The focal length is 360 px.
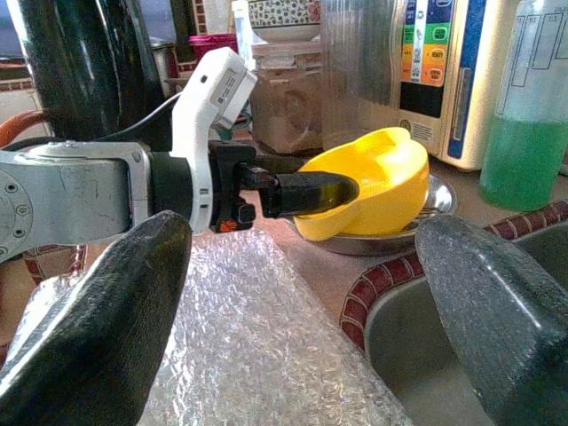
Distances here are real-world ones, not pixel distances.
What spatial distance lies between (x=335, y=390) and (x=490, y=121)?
297 millimetres

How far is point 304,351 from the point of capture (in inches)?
7.19

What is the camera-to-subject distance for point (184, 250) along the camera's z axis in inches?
3.61

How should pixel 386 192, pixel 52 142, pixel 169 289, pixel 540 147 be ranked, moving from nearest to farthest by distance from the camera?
pixel 169 289 < pixel 52 142 < pixel 386 192 < pixel 540 147

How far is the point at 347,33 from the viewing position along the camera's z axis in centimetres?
39.8

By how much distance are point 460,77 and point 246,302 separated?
0.980 ft

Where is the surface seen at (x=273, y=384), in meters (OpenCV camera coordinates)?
(-0.005, 0.084, 0.166)

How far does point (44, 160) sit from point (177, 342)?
11.8 centimetres

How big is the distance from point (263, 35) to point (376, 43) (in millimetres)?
144

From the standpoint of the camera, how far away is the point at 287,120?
1.517ft

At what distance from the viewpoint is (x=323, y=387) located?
0.163 metres

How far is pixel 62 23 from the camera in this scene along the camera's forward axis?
1.308ft

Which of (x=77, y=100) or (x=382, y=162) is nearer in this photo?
(x=382, y=162)

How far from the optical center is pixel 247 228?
0.804 ft

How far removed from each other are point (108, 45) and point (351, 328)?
0.355 metres

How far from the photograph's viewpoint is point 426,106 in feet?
1.298

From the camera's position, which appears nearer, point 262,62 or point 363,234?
point 363,234

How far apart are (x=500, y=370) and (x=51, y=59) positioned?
19.86 inches

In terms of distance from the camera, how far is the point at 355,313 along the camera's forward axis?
0.234m

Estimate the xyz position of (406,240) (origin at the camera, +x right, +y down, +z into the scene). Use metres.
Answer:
(0.089, 0.025, 0.259)

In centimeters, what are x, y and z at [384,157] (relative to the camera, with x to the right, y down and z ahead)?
(8.9, -4.4, 31.7)

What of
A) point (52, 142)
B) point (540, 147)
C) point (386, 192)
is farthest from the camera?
point (540, 147)
